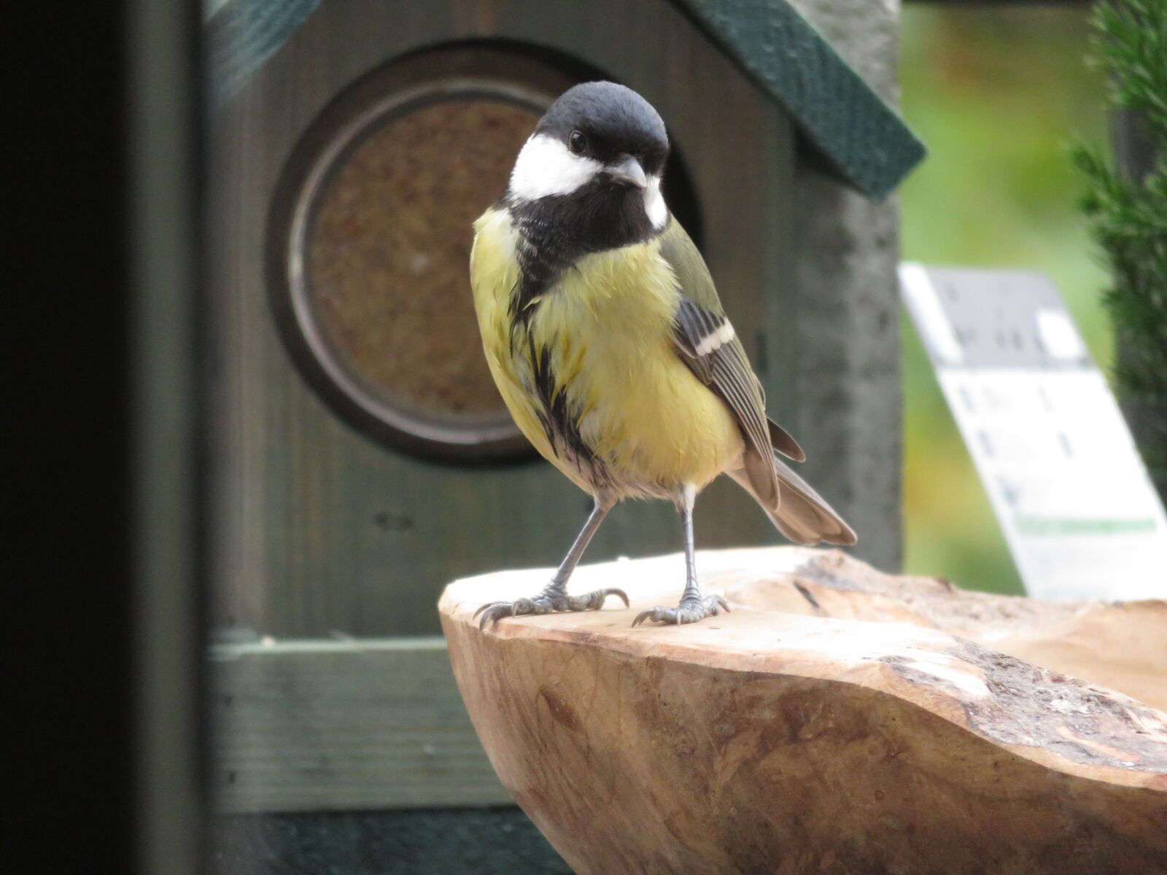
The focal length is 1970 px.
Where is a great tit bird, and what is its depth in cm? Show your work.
Pixel: (620, 343)
Edge pixels: (545, 114), (713, 614)
Span in pixels = √((713 − 545)² + (614 − 114)²) = 527 px
True span ≈ 10.6 cm
Distance from the camera = focal length × true span / span in pixels = 1970 × 10.6 / 527 = 39.6 cm
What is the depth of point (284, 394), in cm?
51.9
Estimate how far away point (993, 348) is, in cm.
57.1
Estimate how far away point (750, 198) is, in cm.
52.1
